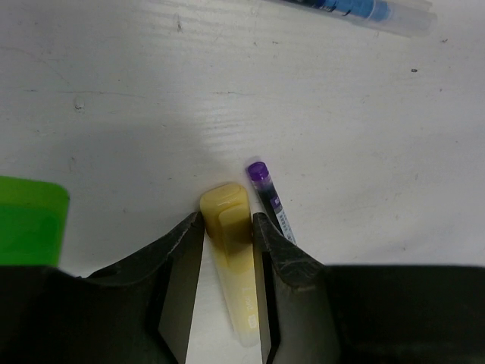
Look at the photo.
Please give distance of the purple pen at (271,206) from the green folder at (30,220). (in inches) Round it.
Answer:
4 in
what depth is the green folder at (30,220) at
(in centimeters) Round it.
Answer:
12 cm
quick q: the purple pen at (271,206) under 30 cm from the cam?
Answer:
yep
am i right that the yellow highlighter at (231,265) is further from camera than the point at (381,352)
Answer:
yep
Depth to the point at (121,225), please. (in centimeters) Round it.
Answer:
14 cm
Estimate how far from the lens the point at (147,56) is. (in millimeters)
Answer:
110 mm
